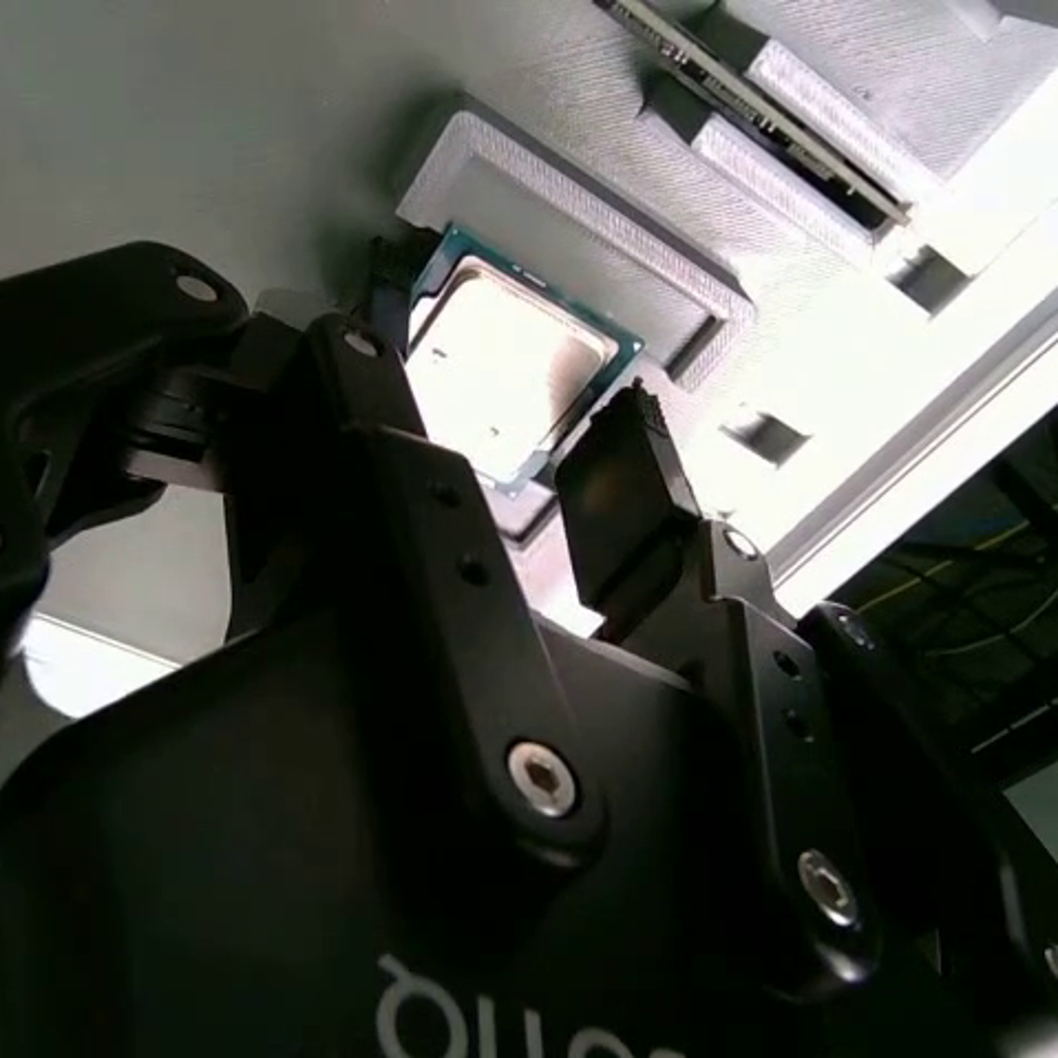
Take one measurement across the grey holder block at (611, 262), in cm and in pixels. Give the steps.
True size ≈ 5.7 cm
Endpoints: (430, 154), (735, 337)
Apparent size = √((735 - 430)² + (337 - 154)²) = 356 px
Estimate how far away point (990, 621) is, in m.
1.370
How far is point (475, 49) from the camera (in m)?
0.125
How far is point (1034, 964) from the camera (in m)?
0.082
